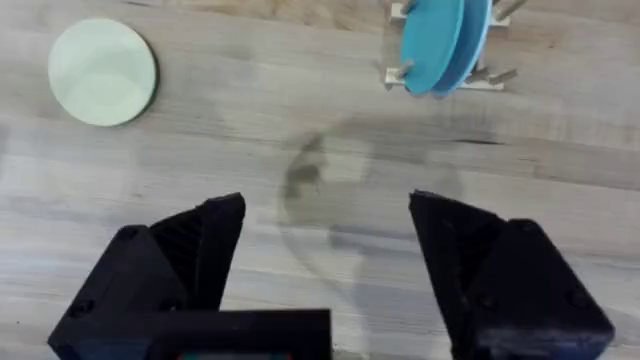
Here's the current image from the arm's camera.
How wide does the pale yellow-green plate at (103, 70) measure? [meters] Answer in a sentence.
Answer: The span of the pale yellow-green plate at (103, 70) from edge to edge is 0.118 meters.
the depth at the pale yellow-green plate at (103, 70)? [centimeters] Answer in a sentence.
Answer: In this image, the depth of the pale yellow-green plate at (103, 70) is roughly 40.1 centimeters.
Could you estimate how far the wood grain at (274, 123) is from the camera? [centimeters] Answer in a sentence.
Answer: The wood grain at (274, 123) appears at a camera distance of 41.0 centimeters.
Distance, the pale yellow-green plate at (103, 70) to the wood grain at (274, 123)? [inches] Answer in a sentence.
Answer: A straight line from the pale yellow-green plate at (103, 70) to the wood grain at (274, 123) would be 7.7 inches long.
